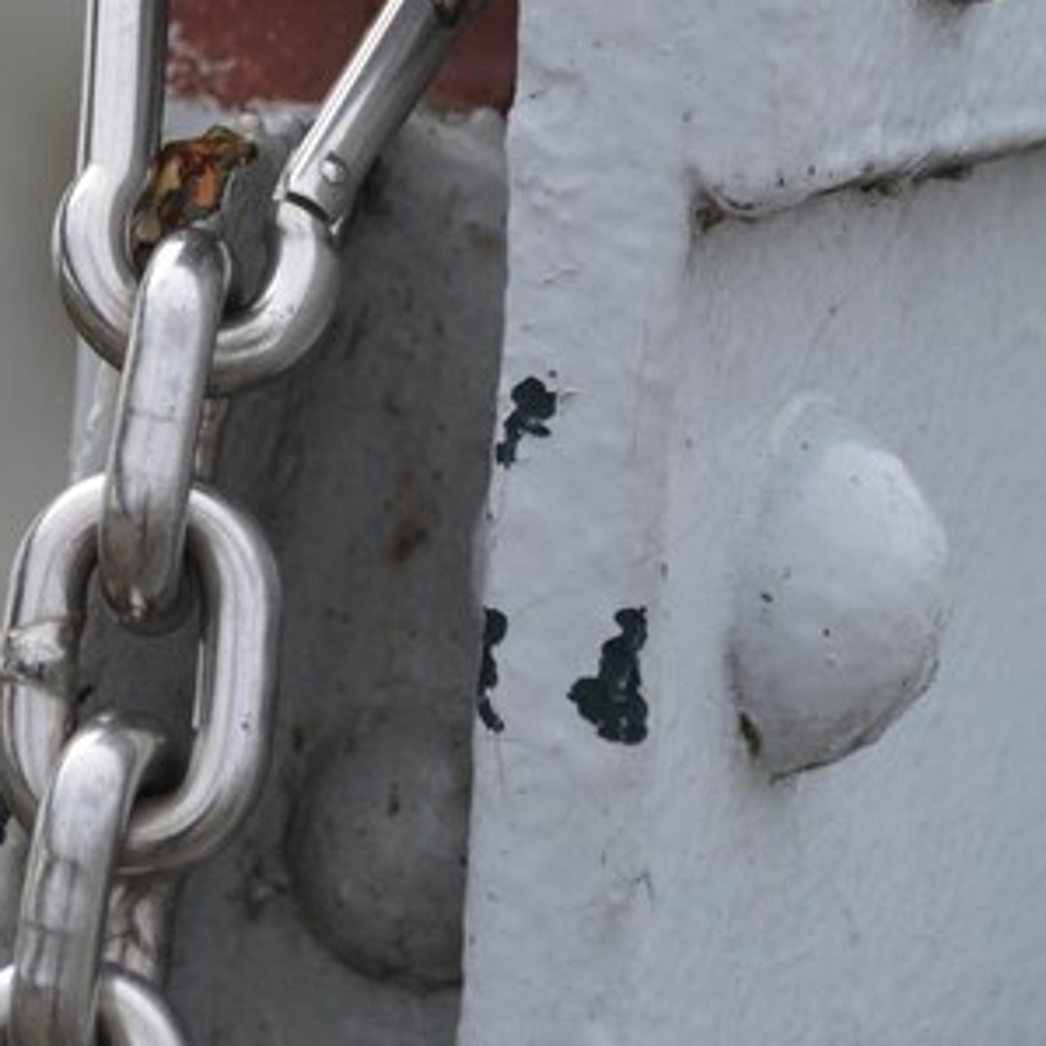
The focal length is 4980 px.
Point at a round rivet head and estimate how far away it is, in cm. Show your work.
Position in the image: (834, 592)
Edge pixels: (820, 764), (848, 418)
Apparent span = sqrt((848 - 820)**2 + (764 - 418)**2) = 347 px
Actual span ~ 3.8 cm
Depth = focal length * actual span / apparent span = 4980 * 3.8 / 347 = 54.5 cm
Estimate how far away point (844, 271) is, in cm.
56.0
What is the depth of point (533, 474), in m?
0.53
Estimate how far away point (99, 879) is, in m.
0.51
